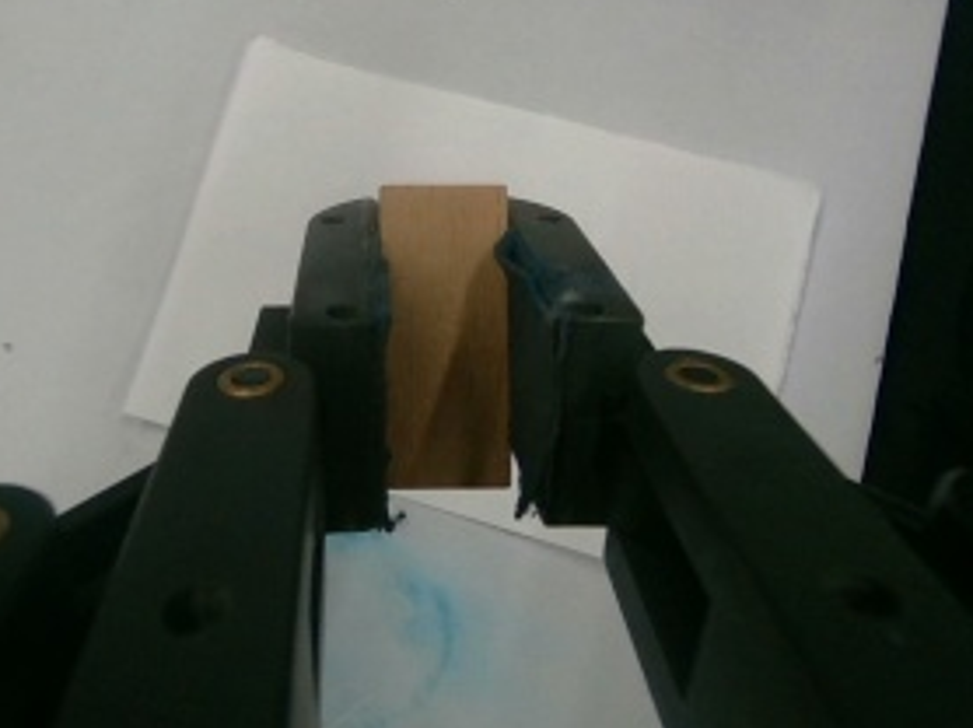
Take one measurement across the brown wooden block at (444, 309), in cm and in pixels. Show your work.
True size ≈ 3.9 cm
Edge pixels: (444, 187), (444, 484)
Apparent size = 484 − 187 = 297 px
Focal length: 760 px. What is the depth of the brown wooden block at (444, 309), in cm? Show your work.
Distance from the camera = focal length × true size / apparent size = 760 × 3.9 / 297 = 10.0 cm
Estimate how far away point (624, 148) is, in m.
0.193
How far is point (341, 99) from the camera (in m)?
0.201
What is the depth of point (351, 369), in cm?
8.0
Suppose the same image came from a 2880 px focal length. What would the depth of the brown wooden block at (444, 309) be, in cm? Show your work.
Distance from the camera = focal length × true size / apparent size = 2880 × 3.9 / 297 = 37.8 cm
